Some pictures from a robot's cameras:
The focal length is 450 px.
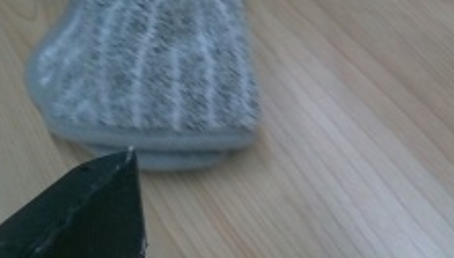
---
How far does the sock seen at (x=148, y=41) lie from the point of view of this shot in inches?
7.0 in
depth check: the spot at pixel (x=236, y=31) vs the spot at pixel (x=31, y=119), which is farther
the spot at pixel (x=31, y=119)
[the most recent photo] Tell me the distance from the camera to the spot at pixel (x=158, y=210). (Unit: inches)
7.6 in
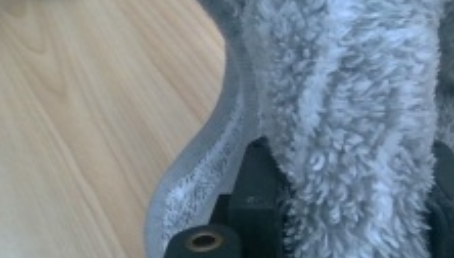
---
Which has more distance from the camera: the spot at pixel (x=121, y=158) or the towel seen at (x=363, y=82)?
the spot at pixel (x=121, y=158)
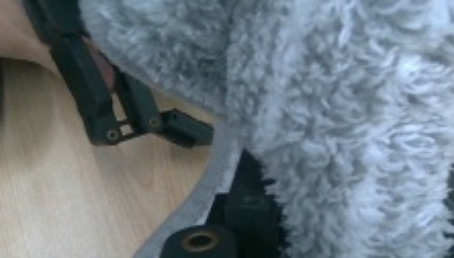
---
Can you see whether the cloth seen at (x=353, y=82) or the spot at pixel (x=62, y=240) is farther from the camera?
the spot at pixel (x=62, y=240)
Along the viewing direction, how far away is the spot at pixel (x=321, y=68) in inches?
2.8 in
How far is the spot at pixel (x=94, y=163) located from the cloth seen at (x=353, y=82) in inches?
9.5 in
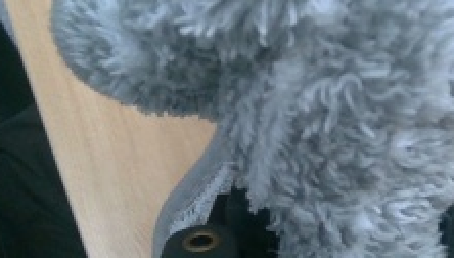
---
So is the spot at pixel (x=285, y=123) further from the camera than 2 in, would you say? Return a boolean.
true
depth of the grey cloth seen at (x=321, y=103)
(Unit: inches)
2.6 in
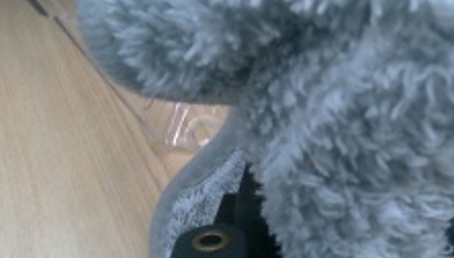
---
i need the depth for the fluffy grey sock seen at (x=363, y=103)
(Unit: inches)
2.3 in
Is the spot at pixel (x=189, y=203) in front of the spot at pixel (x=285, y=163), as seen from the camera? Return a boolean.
false
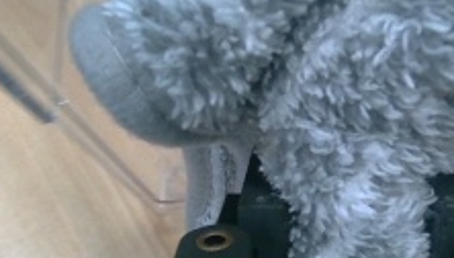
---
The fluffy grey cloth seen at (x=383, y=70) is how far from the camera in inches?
2.6 in
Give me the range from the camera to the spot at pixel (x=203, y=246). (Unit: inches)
2.8 in
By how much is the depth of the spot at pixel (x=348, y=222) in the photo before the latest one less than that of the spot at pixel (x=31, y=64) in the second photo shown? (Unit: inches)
9.2 in
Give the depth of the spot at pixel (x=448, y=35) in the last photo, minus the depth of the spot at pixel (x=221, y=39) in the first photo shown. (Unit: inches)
-5.0 in
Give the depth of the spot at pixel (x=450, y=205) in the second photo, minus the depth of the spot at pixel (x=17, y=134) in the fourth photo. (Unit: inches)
-11.6 in
